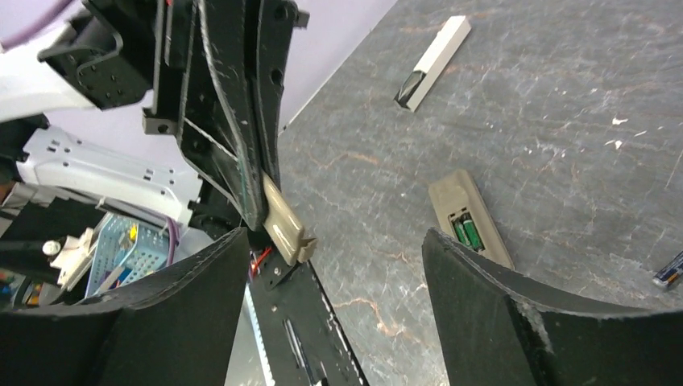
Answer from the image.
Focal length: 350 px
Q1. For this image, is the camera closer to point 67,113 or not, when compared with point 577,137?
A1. no

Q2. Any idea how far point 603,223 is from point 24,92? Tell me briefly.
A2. From point 603,223 to point 24,92 it is 50.4 cm.

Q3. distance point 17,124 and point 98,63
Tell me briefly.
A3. As the crow flies, point 17,124 to point 98,63 is 22.9 cm.

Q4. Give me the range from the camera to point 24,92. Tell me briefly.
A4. Point 24,92 has a depth from the camera of 29.6 cm.

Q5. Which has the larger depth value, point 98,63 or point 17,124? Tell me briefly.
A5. Comparing how far point 98,63 and point 17,124 are from the camera, the farther is point 17,124.

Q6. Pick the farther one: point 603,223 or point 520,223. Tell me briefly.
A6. Comparing how far point 603,223 and point 520,223 are from the camera, the farther is point 520,223.

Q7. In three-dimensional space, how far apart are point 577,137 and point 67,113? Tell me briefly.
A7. The segment joining point 577,137 and point 67,113 has a length of 80.2 cm.

